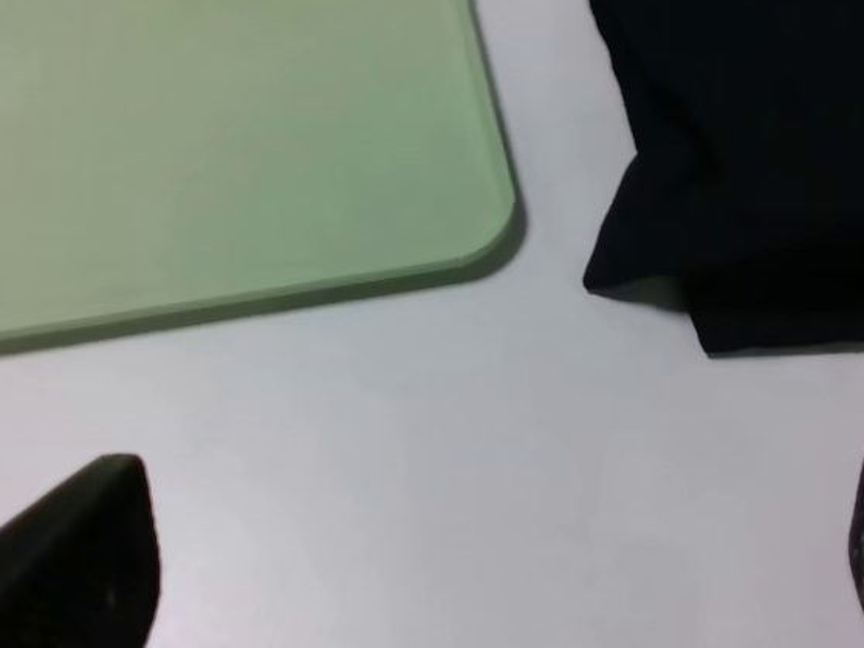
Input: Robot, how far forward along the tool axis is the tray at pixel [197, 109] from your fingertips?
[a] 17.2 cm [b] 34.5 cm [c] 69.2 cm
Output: b
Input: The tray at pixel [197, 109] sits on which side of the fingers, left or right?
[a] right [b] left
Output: b
